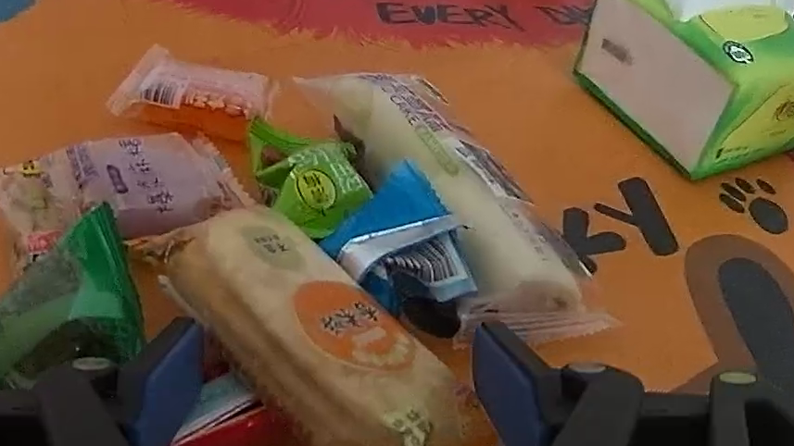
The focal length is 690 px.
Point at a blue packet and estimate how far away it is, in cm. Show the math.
Position in the image: (397, 247)
Opposite edges: (366, 204), (459, 297)
Span in the image = √((459 − 366)² + (297 − 204)²) = 132 px
True span ≈ 3.7 cm
Distance from the camera = focal length × true span ÷ span in the image = 690 × 3.7 ÷ 132 = 19.3 cm
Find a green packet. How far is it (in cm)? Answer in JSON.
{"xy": [72, 305], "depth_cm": 15.1}
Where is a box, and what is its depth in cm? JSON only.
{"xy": [726, 89], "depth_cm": 26.3}
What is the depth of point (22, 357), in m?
0.143
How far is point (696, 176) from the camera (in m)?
0.289
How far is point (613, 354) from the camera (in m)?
0.206
